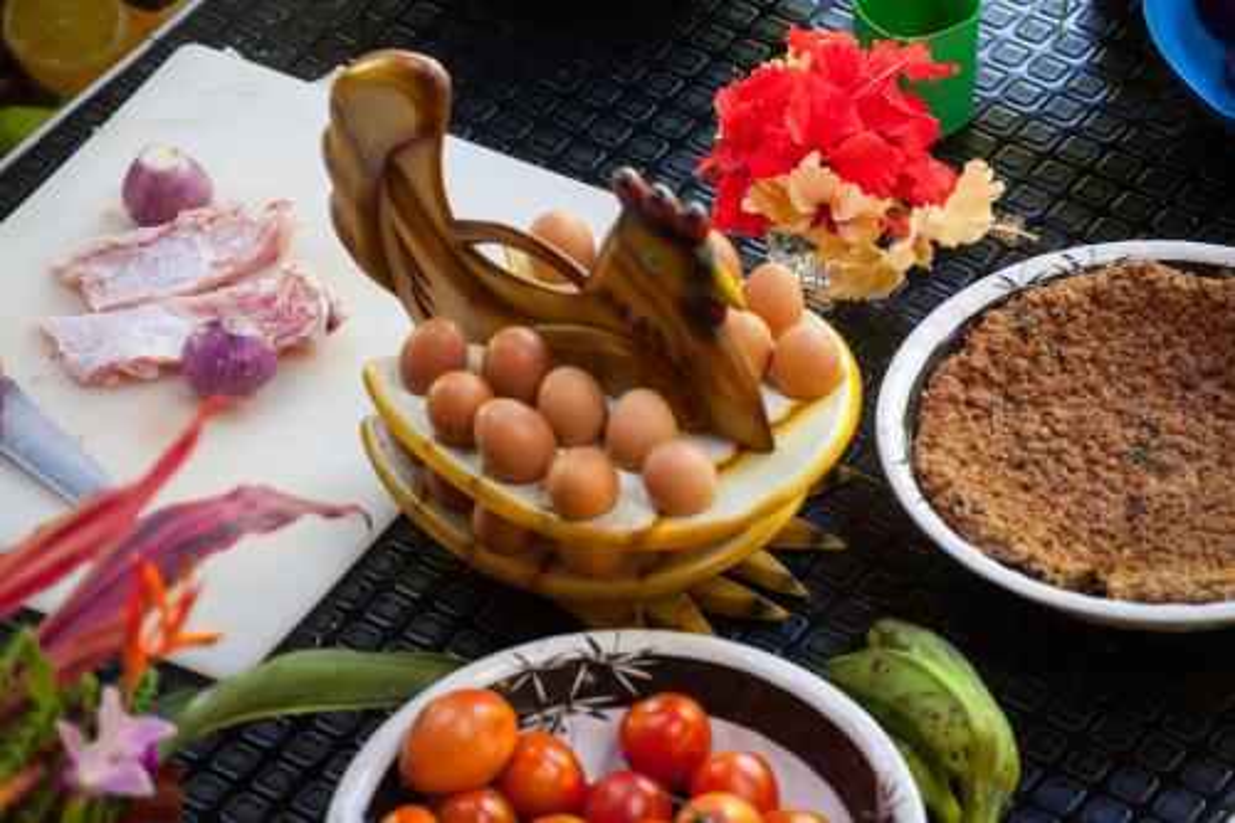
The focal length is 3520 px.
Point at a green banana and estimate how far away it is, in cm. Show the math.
Location: (969, 690)
Endpoints: (892, 619), (1018, 782)
Size in pixels = sqrt((1018 - 892)^2 + (782 - 619)^2) = 206 px
Physical size: about 11.4 cm
Depth = focal length * physical size / size in pixels = 3520 * 11.4 / 206 = 194.8 cm
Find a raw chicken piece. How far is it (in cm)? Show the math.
Location: (179, 320)
Endpoints: (58, 352), (337, 300)
Size in pixels = sqrt((337 - 58)^2 + (352 - 300)^2) = 284 px
Physical size: about 17.7 cm
Depth = focal length * physical size / size in pixels = 3520 * 17.7 / 284 = 219.4 cm
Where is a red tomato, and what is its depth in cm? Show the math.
Location: (458, 742)
Endpoints: (403, 779), (510, 705)
Size in pixels = sqrt((510 - 403)^2 + (779 - 705)^2) = 130 px
Physical size: about 6.8 cm
Depth = focal length * physical size / size in pixels = 3520 * 6.8 / 130 = 184.1 cm
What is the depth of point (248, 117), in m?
2.38
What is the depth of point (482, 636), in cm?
204.6
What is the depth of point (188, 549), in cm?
176.4
